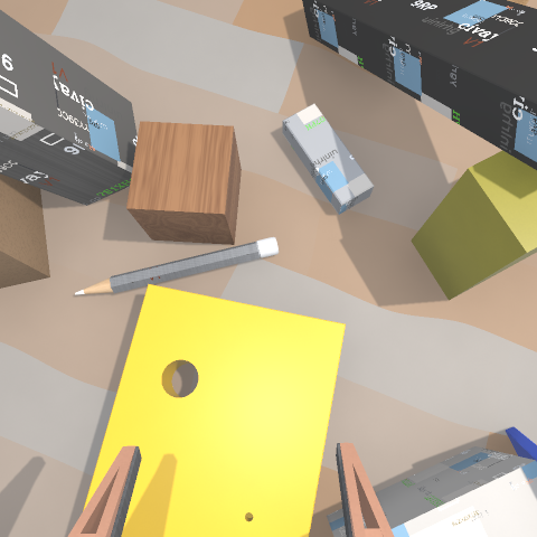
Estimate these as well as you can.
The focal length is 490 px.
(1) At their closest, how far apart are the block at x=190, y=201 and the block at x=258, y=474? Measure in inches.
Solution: 1.3in.
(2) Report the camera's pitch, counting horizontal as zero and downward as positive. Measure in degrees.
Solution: 75 deg.
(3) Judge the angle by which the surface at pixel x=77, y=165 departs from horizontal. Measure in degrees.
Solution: 90 deg.
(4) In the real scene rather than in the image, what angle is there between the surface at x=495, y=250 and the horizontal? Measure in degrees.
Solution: 90 deg.
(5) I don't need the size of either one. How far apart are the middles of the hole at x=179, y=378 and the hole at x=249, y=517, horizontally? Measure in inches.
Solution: 3.0in.
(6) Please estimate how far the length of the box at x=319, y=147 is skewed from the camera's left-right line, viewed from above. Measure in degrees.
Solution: 59 deg.
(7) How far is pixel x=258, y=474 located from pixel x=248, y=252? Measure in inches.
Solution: 4.8in.
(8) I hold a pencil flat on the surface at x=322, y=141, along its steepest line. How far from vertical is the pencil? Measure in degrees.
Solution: 90 deg.
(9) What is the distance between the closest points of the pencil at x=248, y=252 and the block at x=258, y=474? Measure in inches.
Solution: 0.2in.
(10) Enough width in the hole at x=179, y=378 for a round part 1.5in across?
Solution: No.
